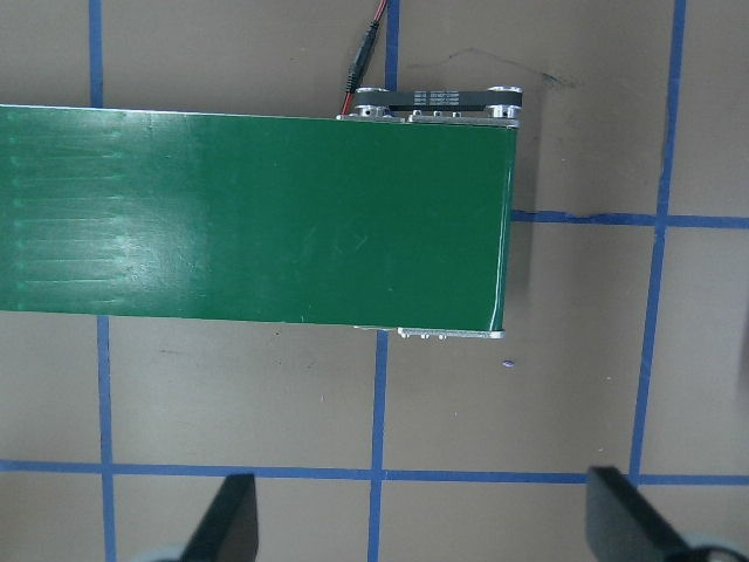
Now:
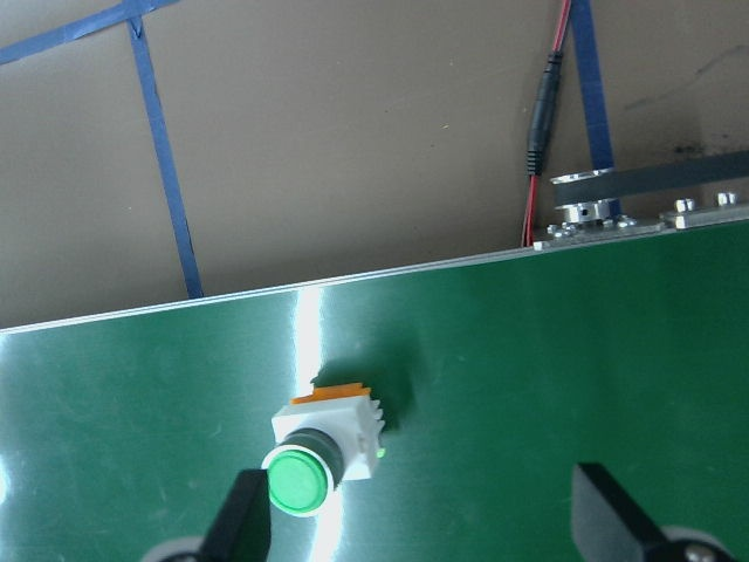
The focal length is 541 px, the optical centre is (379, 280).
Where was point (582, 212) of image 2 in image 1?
[368, 111]
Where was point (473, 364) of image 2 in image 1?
[289, 180]
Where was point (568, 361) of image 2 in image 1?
[342, 186]
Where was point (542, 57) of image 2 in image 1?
[367, 23]
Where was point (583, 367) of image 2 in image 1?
[350, 190]
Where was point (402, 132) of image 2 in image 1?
[273, 45]
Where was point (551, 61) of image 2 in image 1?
[372, 26]
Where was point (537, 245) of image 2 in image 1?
[338, 116]
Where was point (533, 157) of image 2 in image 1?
[350, 80]
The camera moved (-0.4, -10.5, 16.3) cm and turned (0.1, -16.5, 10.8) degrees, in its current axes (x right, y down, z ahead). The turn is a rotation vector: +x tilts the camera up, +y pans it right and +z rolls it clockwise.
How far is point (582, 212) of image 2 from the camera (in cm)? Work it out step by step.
Same point in image 1: (368, 111)
Lens distortion: small
Corrected for the turn = (368, 111) rotated by (-0.1, 16.5, -10.8) degrees = (493, 98)
Shift in y = 98 − 212 = -114 px
Pixels from centre = 98 − 280 = -182 px
Depth = (focal length × move down − pixels from centre × move ahead) / shift = (541 × (-10.5) − (-182) × 16.3) / (-114) = (-5680.5 − (-2966.6)) / (-114) = -2713.9 / (-114) = 23.8 cm
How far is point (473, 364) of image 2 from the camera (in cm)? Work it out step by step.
Same point in image 1: (289, 180)
Lens distortion: small
Corrected for the turn = (289, 180) rotated by (-0.1, 16.5, -10.8) degrees = (428, 186)
Shift in y = 186 − 364 = -178 px
Pixels from centre = 186 − 280 = -94 px
Depth = (focal length × move down − pixels from centre × move ahead) / shift = (541 × (-10.5) − (-94) × 16.3) / (-178) = (-5680.5 − (-1532.2)) / (-178) = -4148.3 / (-178) = 23.3 cm
